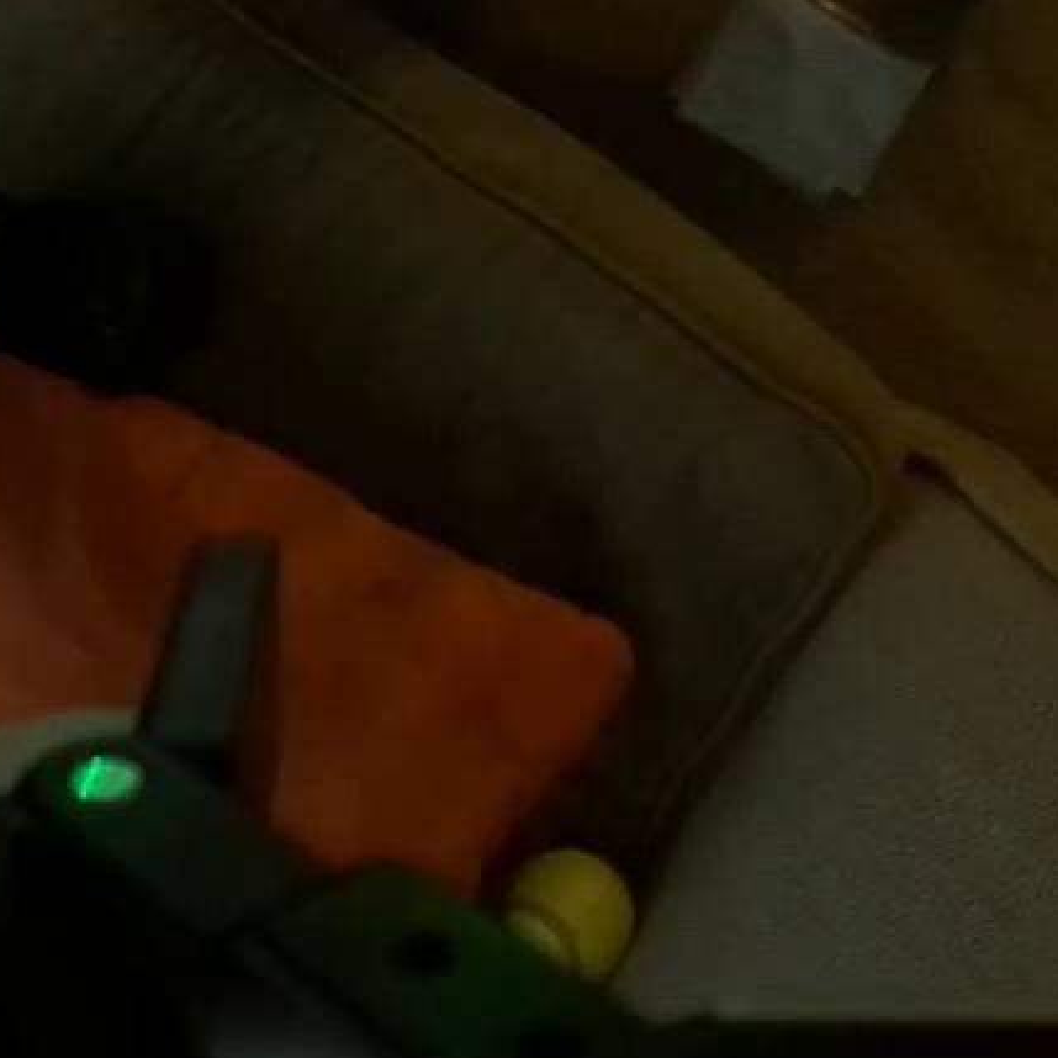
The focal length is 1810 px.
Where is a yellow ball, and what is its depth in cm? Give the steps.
Position in the image: (570, 901)
Edges: (520, 872), (627, 943)
Apparent size = sqrt((627 - 520)^2 + (943 - 872)^2) = 128 px
Actual size ≈ 6.0 cm
Depth = focal length * actual size / apparent size = 1810 * 6.0 / 128 = 84.8 cm
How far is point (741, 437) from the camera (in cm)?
84.4
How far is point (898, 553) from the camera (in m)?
0.834
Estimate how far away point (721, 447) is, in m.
0.845
